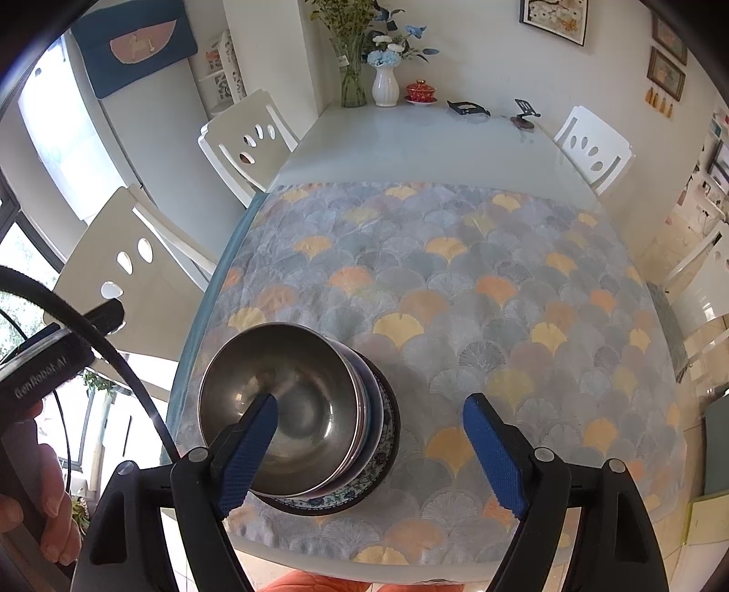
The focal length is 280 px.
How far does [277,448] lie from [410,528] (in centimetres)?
15.6

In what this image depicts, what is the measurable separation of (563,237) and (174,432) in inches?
25.99

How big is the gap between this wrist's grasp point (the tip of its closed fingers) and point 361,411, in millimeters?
41

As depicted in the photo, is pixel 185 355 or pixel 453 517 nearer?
pixel 453 517

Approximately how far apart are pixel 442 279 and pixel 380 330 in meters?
0.110

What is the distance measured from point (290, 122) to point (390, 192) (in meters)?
0.636

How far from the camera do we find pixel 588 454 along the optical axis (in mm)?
224

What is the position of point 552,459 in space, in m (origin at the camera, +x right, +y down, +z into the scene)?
(0.058, 0.043, 0.066)

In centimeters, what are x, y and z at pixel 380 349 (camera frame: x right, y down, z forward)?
(1.6, 3.0, 31.5)

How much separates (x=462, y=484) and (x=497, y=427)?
199 mm

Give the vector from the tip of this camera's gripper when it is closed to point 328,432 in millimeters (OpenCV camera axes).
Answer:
(-28, 42, 58)

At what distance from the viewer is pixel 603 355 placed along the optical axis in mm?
280

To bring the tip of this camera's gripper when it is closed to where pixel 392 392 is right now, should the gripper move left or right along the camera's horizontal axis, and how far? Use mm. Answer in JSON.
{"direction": "right", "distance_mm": 24}

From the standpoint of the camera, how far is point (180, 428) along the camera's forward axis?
0.899 ft

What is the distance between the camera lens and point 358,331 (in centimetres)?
32.7

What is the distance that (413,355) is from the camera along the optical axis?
308 mm

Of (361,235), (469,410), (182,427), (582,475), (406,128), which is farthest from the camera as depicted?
(406,128)

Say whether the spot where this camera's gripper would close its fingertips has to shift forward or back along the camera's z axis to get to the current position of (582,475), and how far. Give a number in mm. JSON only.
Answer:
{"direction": "back", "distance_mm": 69}

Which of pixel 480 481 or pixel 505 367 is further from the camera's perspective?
pixel 505 367

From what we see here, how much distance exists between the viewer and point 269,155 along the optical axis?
0.655 metres

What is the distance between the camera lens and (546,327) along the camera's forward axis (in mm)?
310

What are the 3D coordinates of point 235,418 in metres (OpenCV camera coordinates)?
(-0.101, 0.074, 0.191)

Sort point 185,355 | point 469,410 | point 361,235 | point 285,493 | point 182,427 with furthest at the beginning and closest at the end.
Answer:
point 361,235, point 185,355, point 182,427, point 285,493, point 469,410

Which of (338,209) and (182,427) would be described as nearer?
(182,427)

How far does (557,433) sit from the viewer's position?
0.244 m

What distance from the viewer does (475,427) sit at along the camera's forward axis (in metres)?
0.098

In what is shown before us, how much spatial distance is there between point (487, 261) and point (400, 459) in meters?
0.285
